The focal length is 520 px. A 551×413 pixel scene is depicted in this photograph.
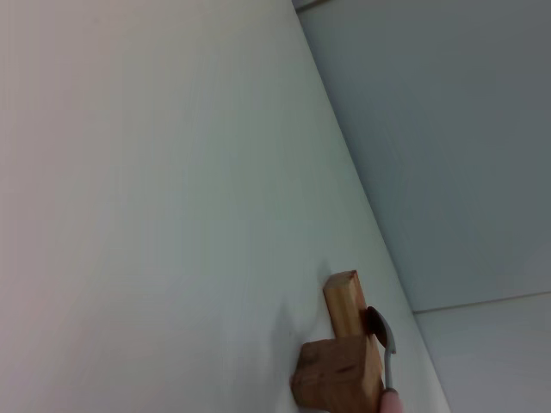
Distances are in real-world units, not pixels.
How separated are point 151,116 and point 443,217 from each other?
1.445 ft

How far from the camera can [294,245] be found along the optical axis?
0.257 m

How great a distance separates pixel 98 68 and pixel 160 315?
0.213ft

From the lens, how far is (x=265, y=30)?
0.304 meters

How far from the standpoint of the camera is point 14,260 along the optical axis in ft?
0.312

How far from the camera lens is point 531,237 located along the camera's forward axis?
1.783 ft

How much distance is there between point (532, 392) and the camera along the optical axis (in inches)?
29.15

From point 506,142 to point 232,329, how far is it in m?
0.389

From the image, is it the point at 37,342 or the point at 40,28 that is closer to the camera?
the point at 37,342

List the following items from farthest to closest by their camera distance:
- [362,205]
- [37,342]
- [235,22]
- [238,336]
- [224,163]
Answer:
[362,205], [235,22], [224,163], [238,336], [37,342]

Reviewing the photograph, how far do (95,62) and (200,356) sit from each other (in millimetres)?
84

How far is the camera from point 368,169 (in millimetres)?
508

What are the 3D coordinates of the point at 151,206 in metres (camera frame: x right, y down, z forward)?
(-0.032, -0.001, 0.143)

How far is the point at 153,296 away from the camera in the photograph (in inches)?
5.25

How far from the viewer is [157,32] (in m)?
0.171

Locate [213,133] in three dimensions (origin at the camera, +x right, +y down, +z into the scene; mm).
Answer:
(-21, -28, 195)

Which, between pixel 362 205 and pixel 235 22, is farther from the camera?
pixel 362 205

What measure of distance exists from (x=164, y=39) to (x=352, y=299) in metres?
0.168

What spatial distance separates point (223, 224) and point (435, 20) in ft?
1.014

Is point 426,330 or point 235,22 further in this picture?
point 426,330

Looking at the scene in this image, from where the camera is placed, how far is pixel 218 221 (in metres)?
0.180

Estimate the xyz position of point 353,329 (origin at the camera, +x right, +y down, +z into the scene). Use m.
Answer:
(0.045, 0.065, 0.280)

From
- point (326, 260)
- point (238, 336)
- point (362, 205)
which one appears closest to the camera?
point (238, 336)
